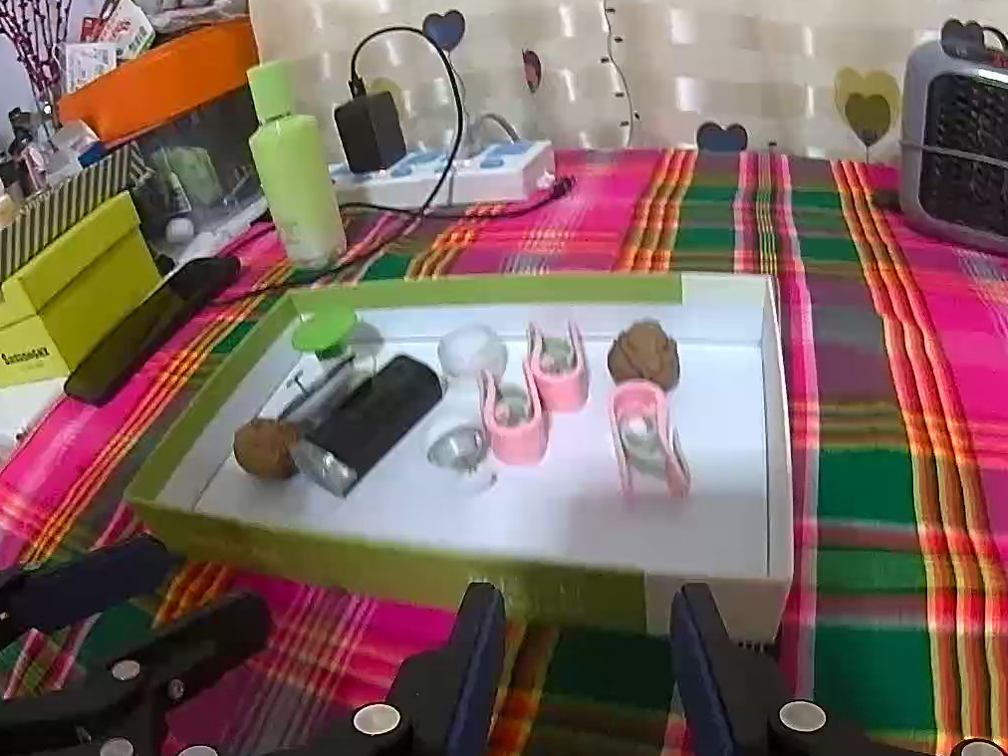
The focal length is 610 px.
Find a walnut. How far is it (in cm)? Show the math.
Location: (643, 353)
Opposite edges: (612, 347), (677, 360)
Apparent span = √((677 − 612)² + (360 − 347)²) = 66 px
Actual span ≈ 2.6 cm
Depth = focal length × actual span ÷ apparent span = 610 × 2.6 ÷ 66 = 24.0 cm
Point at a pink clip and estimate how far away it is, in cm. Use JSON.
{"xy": [566, 388], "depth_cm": 23.7}
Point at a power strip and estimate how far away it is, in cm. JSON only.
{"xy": [505, 172], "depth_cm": 41.3}
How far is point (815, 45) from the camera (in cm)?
41.9
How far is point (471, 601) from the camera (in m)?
0.110
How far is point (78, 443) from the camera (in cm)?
28.7
